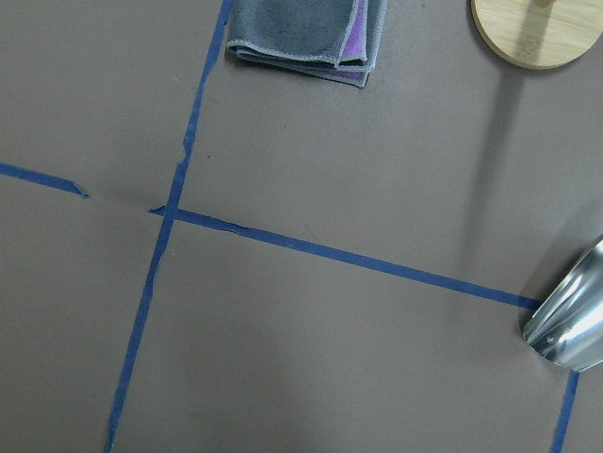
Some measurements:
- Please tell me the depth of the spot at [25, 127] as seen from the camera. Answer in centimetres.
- 38.8 cm.
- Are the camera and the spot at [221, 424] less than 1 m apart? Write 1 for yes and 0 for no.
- 1
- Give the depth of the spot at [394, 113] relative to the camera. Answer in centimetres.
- 40.1 cm.
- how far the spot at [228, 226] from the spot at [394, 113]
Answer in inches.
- 7.2 in.
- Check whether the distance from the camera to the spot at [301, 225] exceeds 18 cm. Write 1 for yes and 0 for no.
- 1
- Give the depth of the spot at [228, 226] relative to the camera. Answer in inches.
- 15.5 in.
